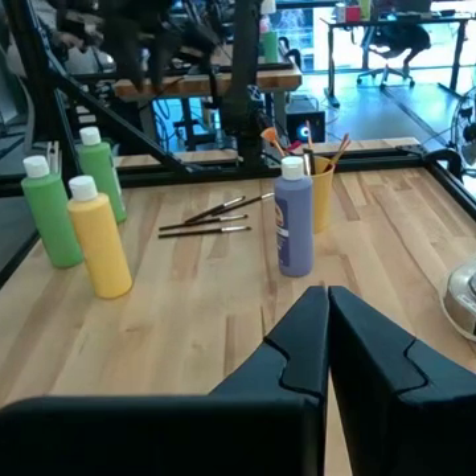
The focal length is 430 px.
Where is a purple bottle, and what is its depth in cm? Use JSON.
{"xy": [294, 193], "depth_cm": 52.6}
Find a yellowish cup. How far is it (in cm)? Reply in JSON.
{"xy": [324, 183], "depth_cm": 64.2}
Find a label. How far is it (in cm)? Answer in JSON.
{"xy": [283, 237], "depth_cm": 57.0}
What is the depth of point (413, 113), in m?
3.77
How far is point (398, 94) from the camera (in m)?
4.33
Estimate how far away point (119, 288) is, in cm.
57.0
